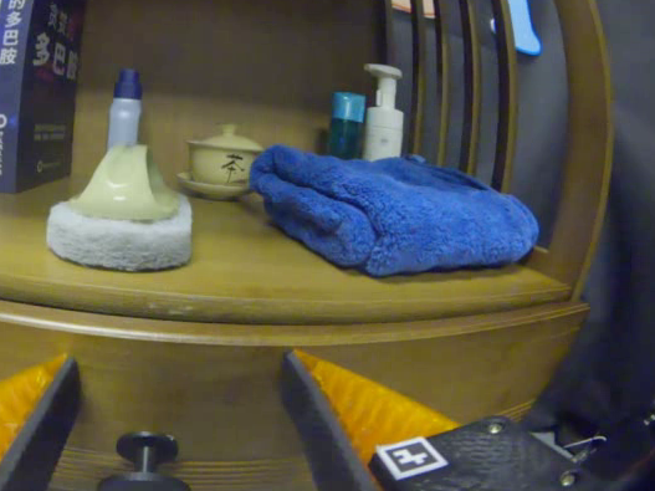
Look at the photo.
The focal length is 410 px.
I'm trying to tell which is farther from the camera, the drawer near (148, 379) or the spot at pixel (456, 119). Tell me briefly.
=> The spot at pixel (456, 119) is farther.
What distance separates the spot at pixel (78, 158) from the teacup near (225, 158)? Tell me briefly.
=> Somewhere around 8 in.
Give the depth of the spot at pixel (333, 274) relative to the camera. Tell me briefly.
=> About 8 in.
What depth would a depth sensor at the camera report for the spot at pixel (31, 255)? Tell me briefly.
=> It's 6 in away.
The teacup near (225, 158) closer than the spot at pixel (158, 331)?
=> No
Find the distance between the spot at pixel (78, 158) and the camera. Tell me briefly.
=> Somewhere near 16 in.
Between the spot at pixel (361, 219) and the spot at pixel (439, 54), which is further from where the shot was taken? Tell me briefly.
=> My answer is the spot at pixel (439, 54).
